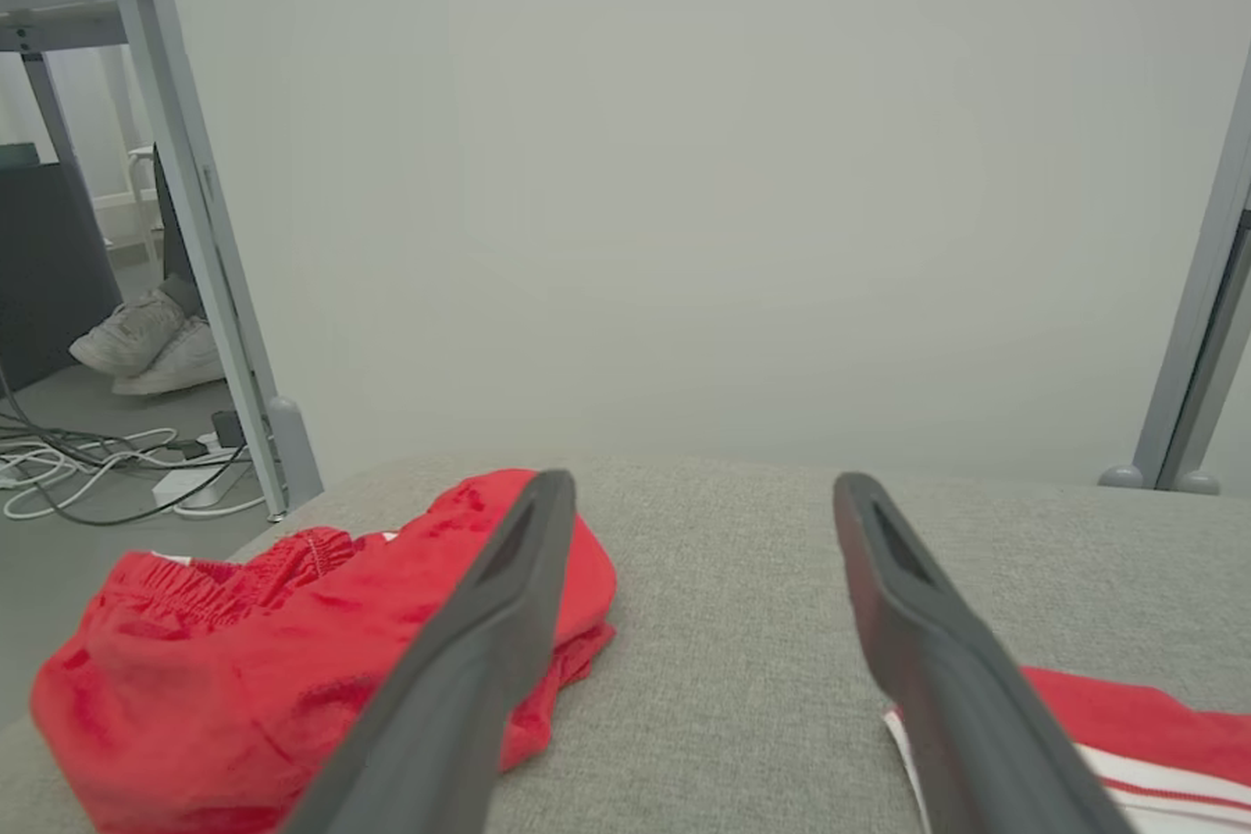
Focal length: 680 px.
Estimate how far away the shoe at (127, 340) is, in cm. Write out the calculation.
Actual span ~ 21.0 cm
Endpoints: (91, 369), (176, 303)
Apparent span = sqrt((176 - 91)**2 + (369 - 303)**2) = 108 px
Distance = focal length * actual span / apparent span = 680 * 21.0 / 108 = 132.2 cm
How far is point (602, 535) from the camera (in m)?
0.349
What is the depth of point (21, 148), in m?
1.500
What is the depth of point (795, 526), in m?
0.357
